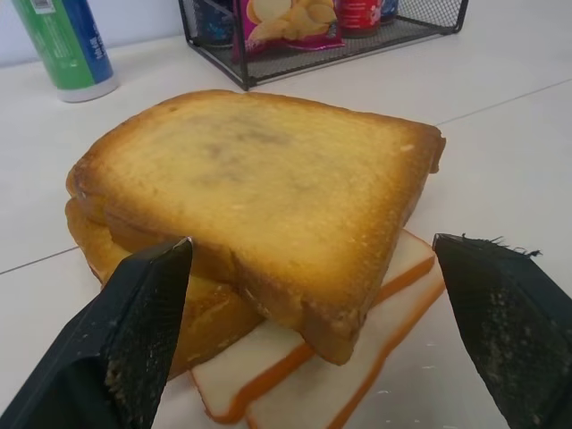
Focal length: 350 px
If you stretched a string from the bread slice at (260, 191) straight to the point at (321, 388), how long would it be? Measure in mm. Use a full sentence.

The bread slice at (260, 191) and the point at (321, 388) are 71 mm apart.

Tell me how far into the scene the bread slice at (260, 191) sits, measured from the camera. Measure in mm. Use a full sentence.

The bread slice at (260, 191) appears at a camera distance of 124 mm.

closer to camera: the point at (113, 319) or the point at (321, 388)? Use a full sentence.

Between the point at (113, 319) and the point at (321, 388), the lens is nearest to the point at (113, 319).

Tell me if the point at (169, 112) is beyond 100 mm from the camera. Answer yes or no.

Yes

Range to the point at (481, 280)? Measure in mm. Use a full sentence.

The distance between the lens and the point at (481, 280) is 77 mm.

